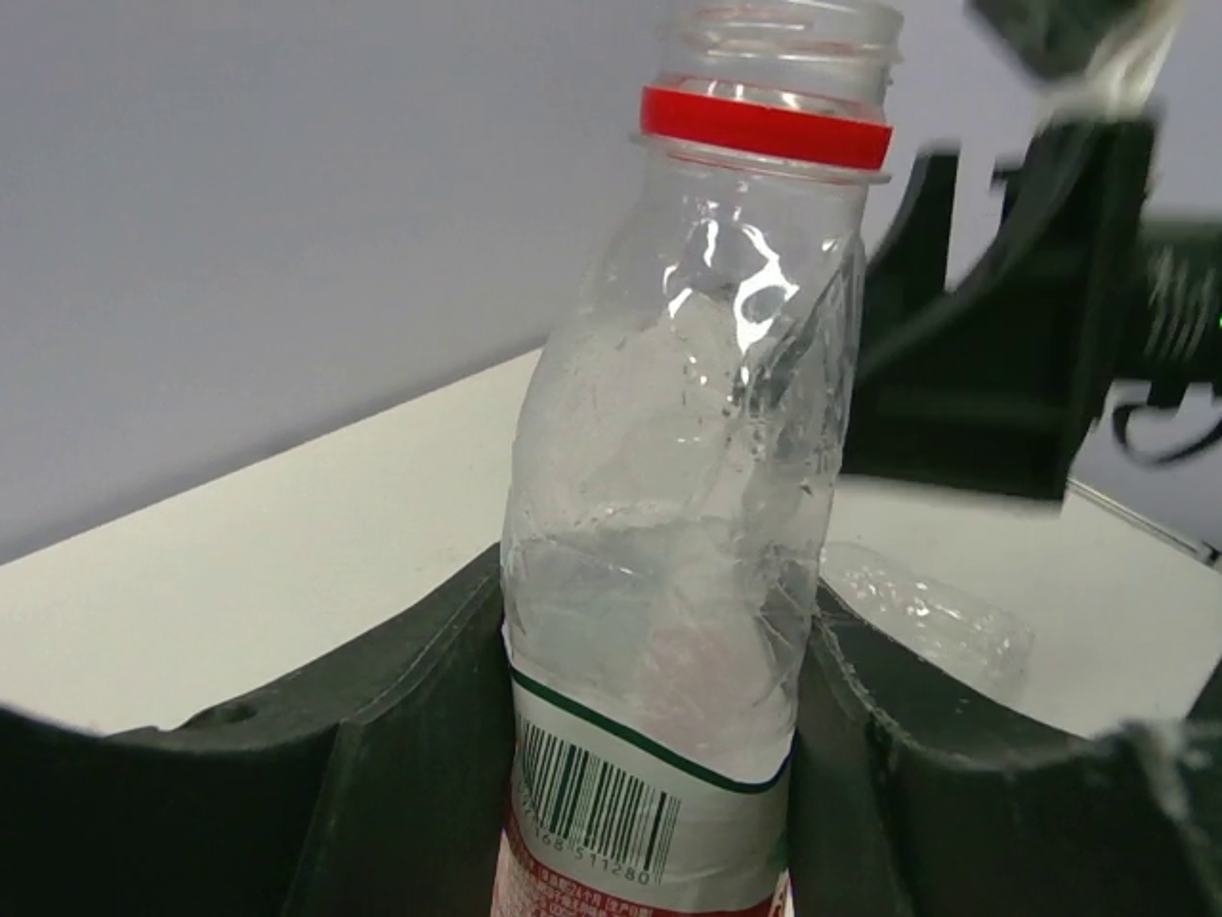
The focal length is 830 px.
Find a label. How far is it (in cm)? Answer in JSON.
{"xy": [644, 839], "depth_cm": 10.1}
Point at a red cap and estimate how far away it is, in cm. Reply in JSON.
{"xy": [684, 115], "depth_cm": 9.1}
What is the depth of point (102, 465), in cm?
65.8
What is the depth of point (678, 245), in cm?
9.5
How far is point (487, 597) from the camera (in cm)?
11.5
